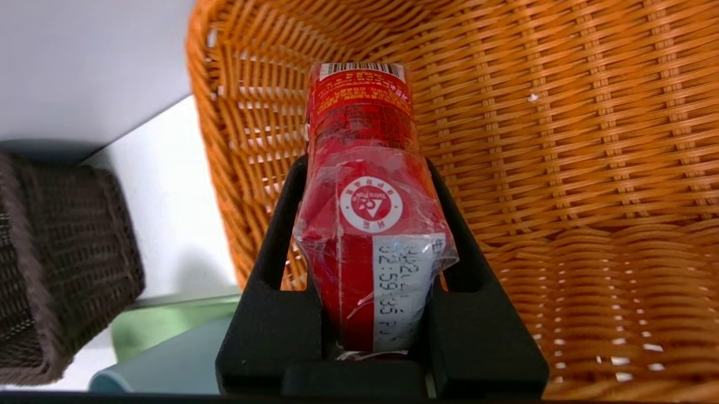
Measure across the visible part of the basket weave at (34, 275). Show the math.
Real size ≈ 17.8 cm
Edge pixels: (4, 154), (60, 377)
Size in pixels = √((60 - 4)² + (377 - 154)²) = 230 px
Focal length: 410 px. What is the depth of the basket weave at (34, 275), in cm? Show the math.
Distance = focal length × real size / size in pixels = 410 × 17.8 / 230 = 31.7 cm
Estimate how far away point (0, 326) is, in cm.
48.4
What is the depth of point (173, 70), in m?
0.286
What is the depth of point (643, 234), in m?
0.163
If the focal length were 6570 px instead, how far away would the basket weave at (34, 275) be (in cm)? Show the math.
Distance = focal length × real size / size in pixels = 6570 × 17.8 / 230 = 508.5 cm
